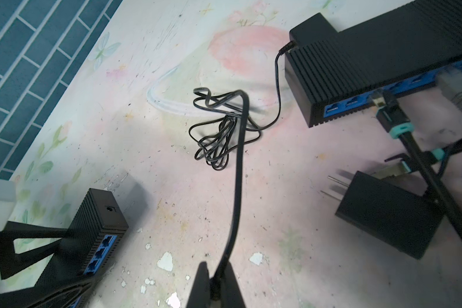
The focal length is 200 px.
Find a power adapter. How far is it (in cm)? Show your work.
Pixel: (388, 212)
Endpoints: (377, 238), (402, 189)
Size in pixels = sqrt((402 - 377)**2 + (238 - 189)**2) = 55 px
True size ~ 3.4 cm
Depth = focal length * true size / size in pixels = 200 * 3.4 / 55 = 12.4 cm
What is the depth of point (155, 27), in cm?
40.7
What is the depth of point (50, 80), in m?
0.516
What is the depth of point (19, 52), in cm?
45.6
